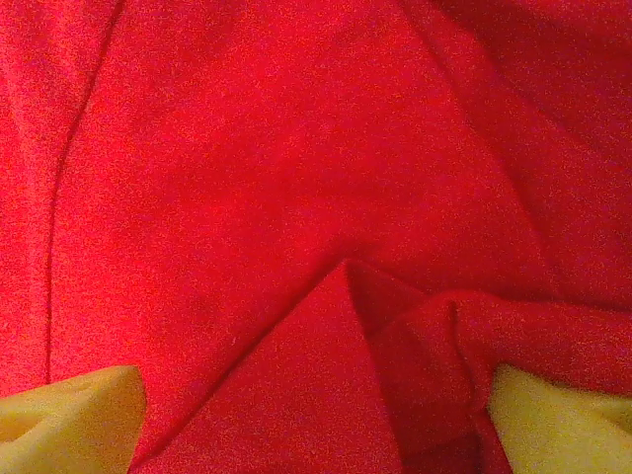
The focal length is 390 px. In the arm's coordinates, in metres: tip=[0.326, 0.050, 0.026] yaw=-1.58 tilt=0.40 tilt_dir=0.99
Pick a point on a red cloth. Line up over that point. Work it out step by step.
Red cloth: at (312, 211)
Going straight down, the gripper lands at: (325, 370)
Gap right in the image ≈ -0.007 m
Gap up in the image ≈ 0.038 m
Image right, in the arm's axes = (cos(yaw), sin(yaw)) = (cos(-1.58), sin(-1.58)) = (-0.009, -1.000)
Image up, in the arm's axes = (-sin(yaw), cos(yaw)) = (1.000, -0.009)
Move = gap right × image right + gap up × image up = -0.007 × (-0.009, -1.000) + 0.038 × (1.000, -0.009) = (0.038, 0.007) m
New position = tip + move = (0.326, 0.050) + (0.038, 0.007) = (0.364, 0.057) m
Length of the move = √(0.038² + 0.007²) = 0.039 m
Lined up to begin with (within 0.02 m)? 0.039 ≥ 0.02, so no
